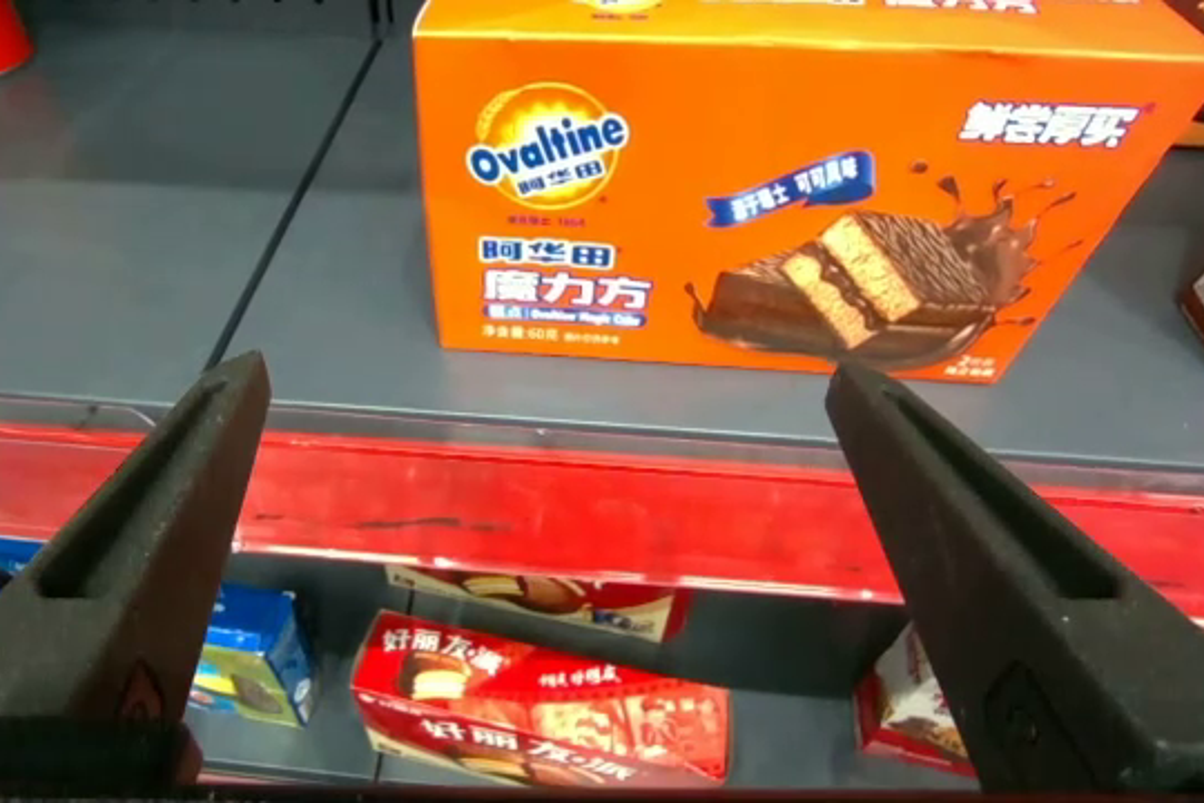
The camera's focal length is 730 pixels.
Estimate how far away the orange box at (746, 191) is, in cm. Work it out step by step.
Actual size ≈ 17.5 cm
Edge pixels: (422, 191), (1135, 191)
Apparent size = 1135 - 422 = 713 px
Distance from the camera = focal length × actual size / apparent size = 730 × 17.5 / 713 = 17.9 cm
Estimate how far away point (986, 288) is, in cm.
19.9
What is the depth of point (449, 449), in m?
0.213
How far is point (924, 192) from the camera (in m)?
0.181
